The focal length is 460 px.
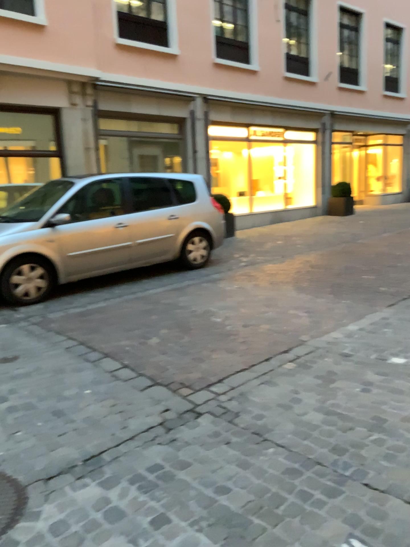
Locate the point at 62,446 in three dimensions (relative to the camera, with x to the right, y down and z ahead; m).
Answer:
(-0.78, 0.98, 2.51)

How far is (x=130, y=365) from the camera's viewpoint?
357 cm

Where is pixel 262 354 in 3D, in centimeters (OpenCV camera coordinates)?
(47, 71, 370)

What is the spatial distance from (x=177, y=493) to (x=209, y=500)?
0.51 feet

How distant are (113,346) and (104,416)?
3.97 ft

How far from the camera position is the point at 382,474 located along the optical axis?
2.09 metres

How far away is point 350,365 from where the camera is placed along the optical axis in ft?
11.0

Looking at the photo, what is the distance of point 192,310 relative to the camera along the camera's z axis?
4.90 meters

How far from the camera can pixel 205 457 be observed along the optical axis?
2.33 metres

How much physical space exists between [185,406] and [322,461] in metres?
0.99

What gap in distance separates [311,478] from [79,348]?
97.5 inches

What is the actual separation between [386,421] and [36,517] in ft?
6.04

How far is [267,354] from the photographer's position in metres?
3.69

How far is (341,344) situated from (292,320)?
0.73 metres

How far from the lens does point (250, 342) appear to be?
3.98m

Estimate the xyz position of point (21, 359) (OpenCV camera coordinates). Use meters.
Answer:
(-1.51, 0.76, 3.78)

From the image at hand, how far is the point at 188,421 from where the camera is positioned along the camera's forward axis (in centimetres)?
273

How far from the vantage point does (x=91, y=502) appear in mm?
2053
